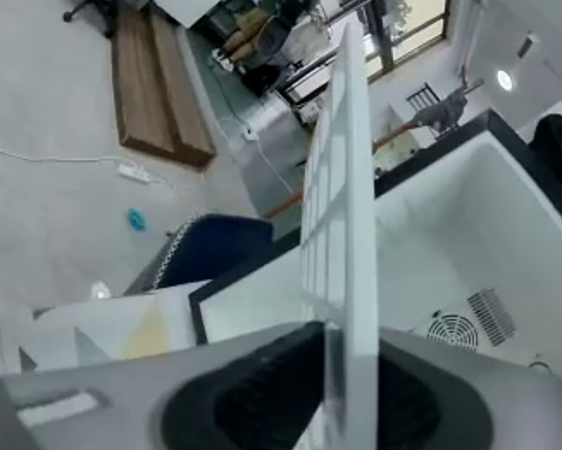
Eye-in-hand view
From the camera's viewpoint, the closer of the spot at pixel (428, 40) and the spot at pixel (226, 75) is the spot at pixel (226, 75).
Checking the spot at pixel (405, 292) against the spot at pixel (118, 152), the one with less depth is the spot at pixel (405, 292).
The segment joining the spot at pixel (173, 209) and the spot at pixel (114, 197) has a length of 39 cm.
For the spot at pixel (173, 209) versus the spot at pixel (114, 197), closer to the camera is the spot at pixel (114, 197).
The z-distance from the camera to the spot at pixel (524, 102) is 386 cm.
